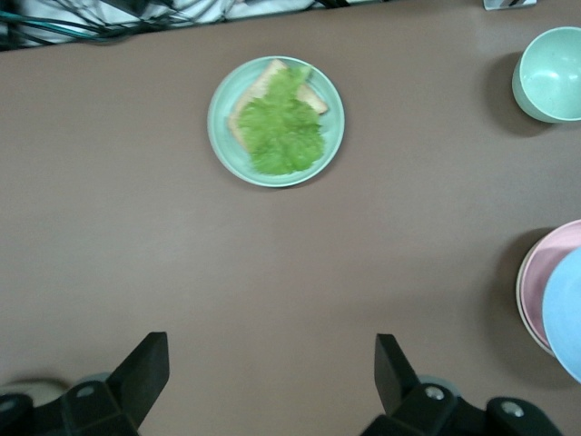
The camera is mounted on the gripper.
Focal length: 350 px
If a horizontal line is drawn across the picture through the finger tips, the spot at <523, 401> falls below it.
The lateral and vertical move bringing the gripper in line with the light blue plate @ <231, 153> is 8.2 cm to the left and 13.1 cm up.
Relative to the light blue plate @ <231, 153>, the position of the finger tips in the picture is lower.
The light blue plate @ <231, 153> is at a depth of 51.9 cm.
